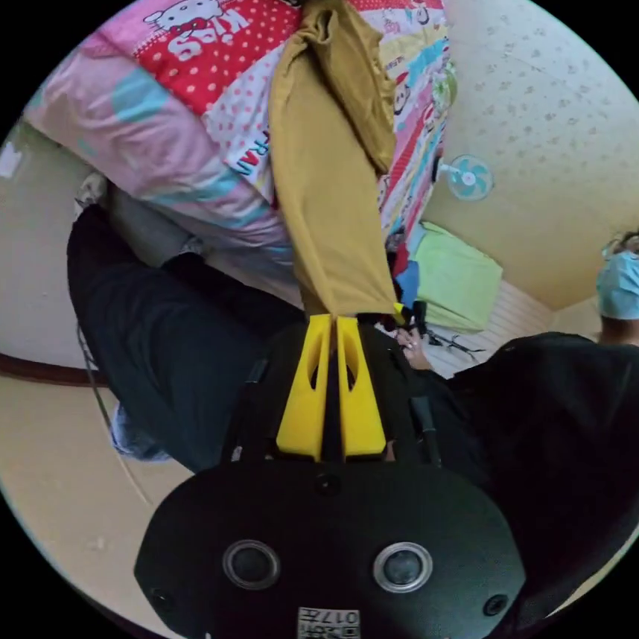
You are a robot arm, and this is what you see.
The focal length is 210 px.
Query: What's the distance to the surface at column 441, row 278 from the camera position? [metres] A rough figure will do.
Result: 2.4
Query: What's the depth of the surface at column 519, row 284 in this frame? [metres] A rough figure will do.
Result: 2.2
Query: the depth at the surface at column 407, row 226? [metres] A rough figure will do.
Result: 1.3
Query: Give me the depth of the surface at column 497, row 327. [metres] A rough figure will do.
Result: 2.3
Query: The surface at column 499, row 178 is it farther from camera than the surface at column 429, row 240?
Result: Nope.
